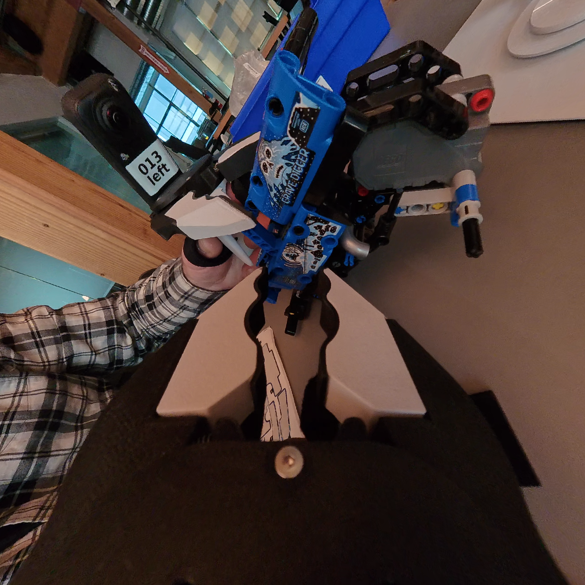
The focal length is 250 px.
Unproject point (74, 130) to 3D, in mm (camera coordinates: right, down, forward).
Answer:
(-3091, -2292, 3480)

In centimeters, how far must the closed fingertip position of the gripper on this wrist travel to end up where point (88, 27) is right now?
619.4

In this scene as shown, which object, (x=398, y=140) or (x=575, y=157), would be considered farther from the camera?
(x=575, y=157)

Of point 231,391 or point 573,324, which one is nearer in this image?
point 231,391

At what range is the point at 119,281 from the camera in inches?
28.81

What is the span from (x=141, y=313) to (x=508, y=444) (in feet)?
1.430

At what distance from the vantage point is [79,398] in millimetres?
335

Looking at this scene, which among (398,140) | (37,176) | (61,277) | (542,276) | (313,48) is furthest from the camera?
(61,277)

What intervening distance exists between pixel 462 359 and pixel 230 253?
17.6 cm

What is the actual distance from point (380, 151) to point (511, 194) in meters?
0.096

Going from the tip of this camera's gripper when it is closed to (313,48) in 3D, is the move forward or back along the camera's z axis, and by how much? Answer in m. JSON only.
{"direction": "forward", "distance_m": 0.197}

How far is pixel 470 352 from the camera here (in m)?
0.118

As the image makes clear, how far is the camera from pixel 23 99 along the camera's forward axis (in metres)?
2.976

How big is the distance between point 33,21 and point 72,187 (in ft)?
16.438

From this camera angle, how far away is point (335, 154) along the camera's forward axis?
0.086 m

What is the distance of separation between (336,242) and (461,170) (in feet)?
0.182

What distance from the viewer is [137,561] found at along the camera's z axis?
0.038m

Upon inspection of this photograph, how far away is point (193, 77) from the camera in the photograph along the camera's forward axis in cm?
467.3

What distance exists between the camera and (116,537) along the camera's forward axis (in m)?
0.040

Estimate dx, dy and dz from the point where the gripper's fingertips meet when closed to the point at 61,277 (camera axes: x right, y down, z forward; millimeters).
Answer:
(-1758, -100, 1714)

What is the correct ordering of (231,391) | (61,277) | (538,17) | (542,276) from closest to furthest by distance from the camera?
1. (231,391)
2. (542,276)
3. (538,17)
4. (61,277)

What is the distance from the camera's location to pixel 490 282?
124 mm

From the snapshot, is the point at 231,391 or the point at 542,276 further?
the point at 542,276

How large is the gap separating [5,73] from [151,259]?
4782mm

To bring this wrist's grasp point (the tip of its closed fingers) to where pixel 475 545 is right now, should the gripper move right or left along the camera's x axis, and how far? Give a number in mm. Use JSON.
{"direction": "right", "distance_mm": 29}

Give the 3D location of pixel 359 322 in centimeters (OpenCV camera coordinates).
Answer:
(2.5, 1.1, 9.2)

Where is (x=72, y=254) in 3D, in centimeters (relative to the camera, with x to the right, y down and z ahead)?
(-59.2, -10.1, 65.9)
